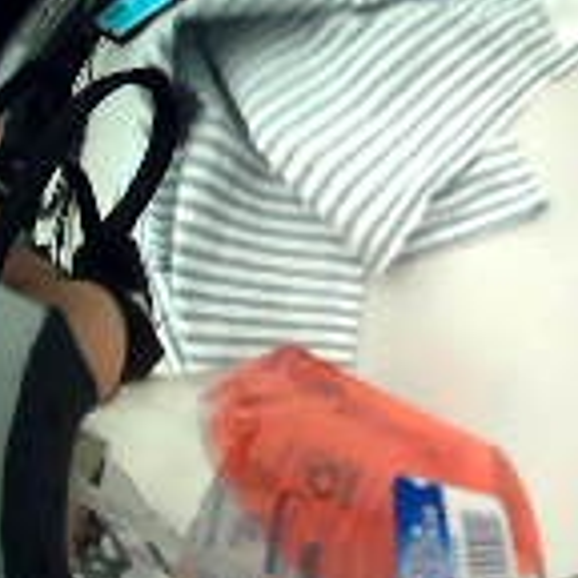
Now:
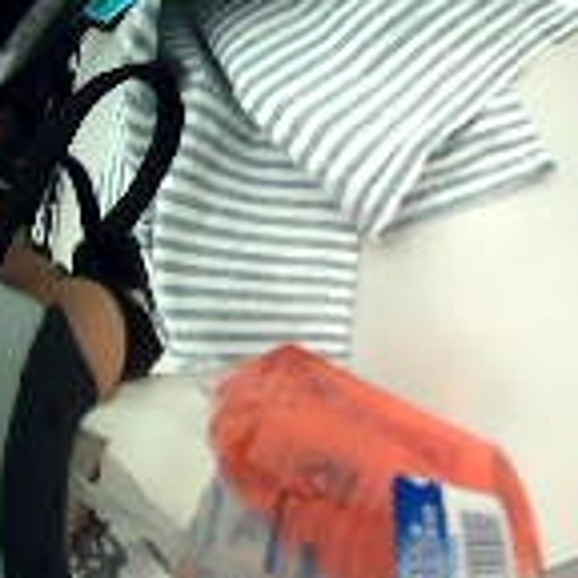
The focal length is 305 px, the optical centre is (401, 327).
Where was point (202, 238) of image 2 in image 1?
[217, 268]
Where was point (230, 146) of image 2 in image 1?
[245, 182]
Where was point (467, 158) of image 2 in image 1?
[467, 198]
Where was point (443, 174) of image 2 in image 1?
[445, 213]
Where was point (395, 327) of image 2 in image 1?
[401, 354]
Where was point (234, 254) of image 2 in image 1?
[246, 284]
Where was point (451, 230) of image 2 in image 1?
[452, 266]
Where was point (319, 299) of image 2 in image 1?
[326, 326]
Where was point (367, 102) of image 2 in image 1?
[375, 142]
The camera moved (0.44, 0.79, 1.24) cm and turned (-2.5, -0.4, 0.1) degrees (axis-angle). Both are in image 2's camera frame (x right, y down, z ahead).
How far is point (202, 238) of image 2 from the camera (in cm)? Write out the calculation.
In image 1: (217, 268)
Lens distortion: too large to triangulate
Depth by eye ≈ 15.0 cm
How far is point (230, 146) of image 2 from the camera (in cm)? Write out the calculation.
In image 1: (245, 182)
Lens distortion: too large to triangulate
Depth by eye ≈ 14.2 cm
